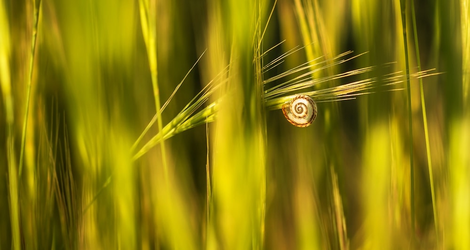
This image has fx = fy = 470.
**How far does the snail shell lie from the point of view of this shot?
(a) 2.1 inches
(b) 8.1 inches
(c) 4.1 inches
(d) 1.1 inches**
b

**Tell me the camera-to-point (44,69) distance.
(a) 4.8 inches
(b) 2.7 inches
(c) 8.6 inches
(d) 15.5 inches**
c

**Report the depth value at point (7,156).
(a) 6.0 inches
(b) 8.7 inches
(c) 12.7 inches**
b

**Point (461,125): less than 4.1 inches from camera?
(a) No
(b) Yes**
a

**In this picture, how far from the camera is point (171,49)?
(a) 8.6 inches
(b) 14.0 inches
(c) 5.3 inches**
a

